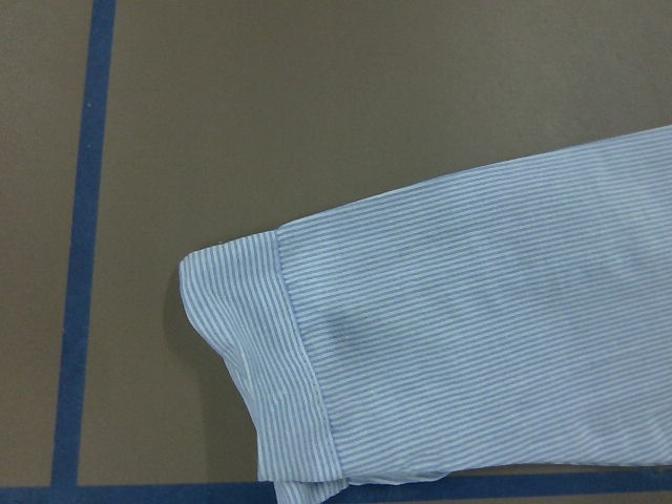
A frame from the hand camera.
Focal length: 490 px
The z-distance from the camera to point (210, 433) is eight inches.
The distance from the camera to point (303, 339) comes out to eight inches.
From the viewpoint of this photo, point (479, 18) is ten inches away.
Point (127, 174) sits eight inches from the camera.
Measured from the camera, point (147, 47) is nine inches away.
The depth of point (333, 273) is nine inches.
Measured from the camera, point (492, 404) is nine inches away.
